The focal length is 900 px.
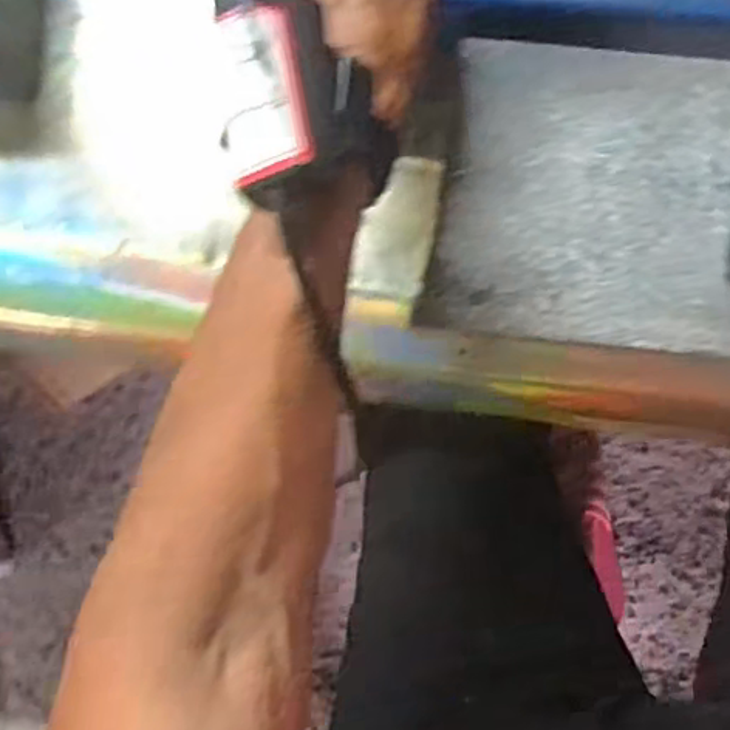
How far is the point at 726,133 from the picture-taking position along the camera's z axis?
1.196 ft

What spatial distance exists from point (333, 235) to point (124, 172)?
8.68 inches

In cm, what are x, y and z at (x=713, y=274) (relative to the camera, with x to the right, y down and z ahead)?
(14.8, -3.9, 35.7)

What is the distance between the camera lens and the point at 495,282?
377 millimetres

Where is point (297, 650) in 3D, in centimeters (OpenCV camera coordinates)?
(-1.7, 8.5, 28.4)

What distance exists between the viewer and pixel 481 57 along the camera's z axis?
396 millimetres

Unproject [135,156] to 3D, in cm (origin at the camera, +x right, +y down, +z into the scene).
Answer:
(-11.2, -11.0, 50.6)

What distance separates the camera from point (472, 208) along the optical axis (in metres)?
0.39

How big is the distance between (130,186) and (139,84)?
67 mm

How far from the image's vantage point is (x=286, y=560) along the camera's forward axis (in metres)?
0.29

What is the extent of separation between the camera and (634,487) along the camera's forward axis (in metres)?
0.92

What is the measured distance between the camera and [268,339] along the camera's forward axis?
0.994 ft

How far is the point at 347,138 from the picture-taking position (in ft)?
1.02

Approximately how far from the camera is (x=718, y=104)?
1.204ft
